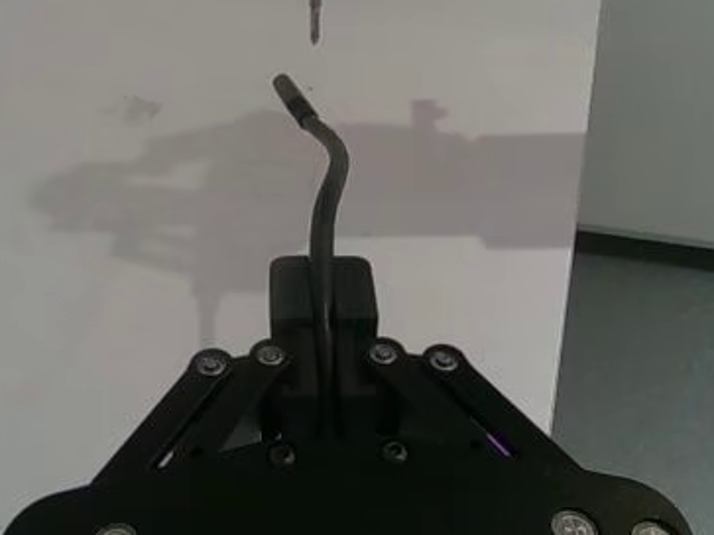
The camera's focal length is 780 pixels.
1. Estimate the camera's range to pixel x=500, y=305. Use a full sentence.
Seen from the camera, pixel x=500, y=305 lies at a depth of 32.4 centimetres.
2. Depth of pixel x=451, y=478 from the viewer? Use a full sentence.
Seen from the camera, pixel x=451, y=478 lies at a depth of 11.4 centimetres.
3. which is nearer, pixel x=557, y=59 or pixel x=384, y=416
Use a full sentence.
From the camera's viewpoint, the closer of pixel x=557, y=59 and pixel x=384, y=416 is pixel x=384, y=416.
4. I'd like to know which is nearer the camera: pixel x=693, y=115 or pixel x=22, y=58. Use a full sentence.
Of pixel x=22, y=58 and pixel x=693, y=115, the one nearer the lens is pixel x=22, y=58.
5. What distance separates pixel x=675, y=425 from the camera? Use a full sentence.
The camera is separated from pixel x=675, y=425 by 120.1 centimetres.
